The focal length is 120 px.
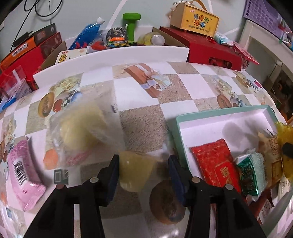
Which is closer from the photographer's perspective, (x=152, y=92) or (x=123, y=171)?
(x=123, y=171)

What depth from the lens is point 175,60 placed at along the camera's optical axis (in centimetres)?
27.2

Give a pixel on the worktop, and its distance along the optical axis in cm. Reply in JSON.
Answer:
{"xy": [140, 122], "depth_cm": 15.8}

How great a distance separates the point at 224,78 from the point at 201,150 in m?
0.225

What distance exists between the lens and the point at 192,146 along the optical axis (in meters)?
0.139

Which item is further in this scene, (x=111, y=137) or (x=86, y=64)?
(x=86, y=64)

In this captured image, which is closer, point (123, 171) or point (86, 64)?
point (123, 171)

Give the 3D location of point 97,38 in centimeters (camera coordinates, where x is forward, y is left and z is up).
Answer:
(35.9, 18.8, 32.3)

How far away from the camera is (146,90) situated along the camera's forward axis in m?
0.187

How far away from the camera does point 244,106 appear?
0.514 ft

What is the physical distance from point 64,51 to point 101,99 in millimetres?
286

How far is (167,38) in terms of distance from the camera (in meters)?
0.345

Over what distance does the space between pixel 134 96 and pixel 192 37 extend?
37.7 cm

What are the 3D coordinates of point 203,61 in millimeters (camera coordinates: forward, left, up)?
(339, -193, 198)

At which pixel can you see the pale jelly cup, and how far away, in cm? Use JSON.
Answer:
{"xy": [135, 171], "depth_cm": 10.0}

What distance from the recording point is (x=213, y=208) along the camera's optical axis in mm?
89

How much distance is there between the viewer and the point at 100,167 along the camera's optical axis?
0.120 meters

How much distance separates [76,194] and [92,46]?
427mm

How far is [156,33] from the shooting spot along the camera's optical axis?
0.310 m
